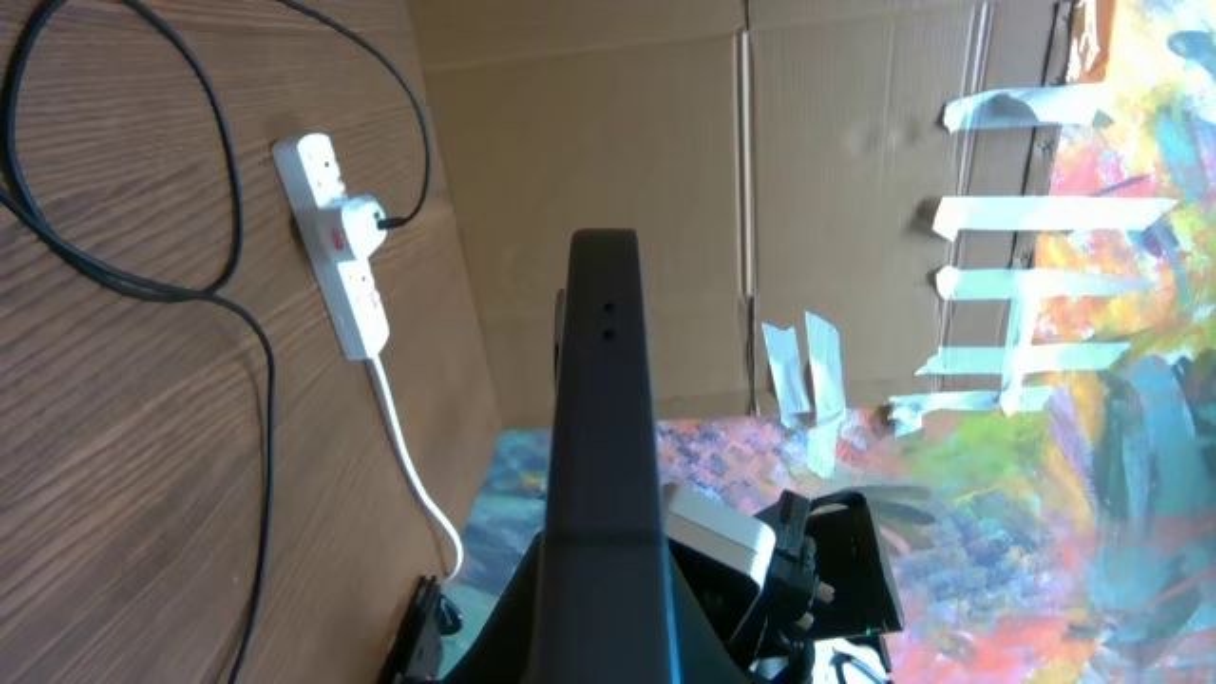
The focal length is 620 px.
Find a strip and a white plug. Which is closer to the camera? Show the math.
Strip: at (964, 211), depth ≈ 91.4 cm
White plug: at (335, 219), depth ≈ 51.8 cm
Compare the depths: 51.8 < 91.4
Answer: white plug
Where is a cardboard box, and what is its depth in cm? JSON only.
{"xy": [715, 124], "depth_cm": 88.0}
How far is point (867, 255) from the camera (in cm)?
95.2
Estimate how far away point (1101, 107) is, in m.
0.84
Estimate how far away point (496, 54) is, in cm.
85.4
